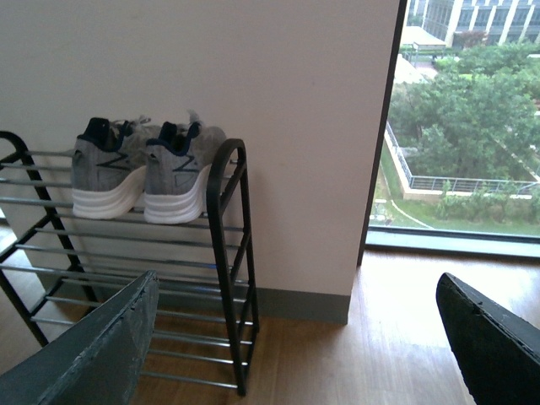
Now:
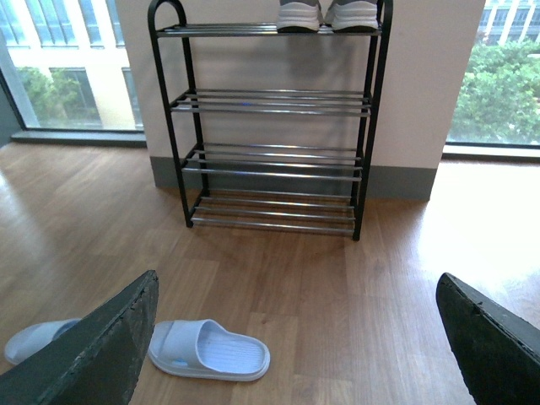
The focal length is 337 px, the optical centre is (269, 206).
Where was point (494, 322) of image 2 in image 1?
on the gripper
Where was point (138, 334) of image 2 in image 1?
on the gripper
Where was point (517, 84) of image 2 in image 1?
[515, 88]
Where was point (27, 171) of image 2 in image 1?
hidden
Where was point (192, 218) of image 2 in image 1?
hidden
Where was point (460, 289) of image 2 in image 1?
on the gripper
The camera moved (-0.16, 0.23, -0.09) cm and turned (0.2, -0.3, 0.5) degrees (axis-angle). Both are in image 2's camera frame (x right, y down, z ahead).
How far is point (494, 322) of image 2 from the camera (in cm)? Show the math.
Match in image 1: it moves with the camera, so can't triangulate
Depth ~ 7.6 cm
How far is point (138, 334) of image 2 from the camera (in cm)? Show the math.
Match in image 1: it moves with the camera, so can't triangulate
Depth ~ 8.5 cm
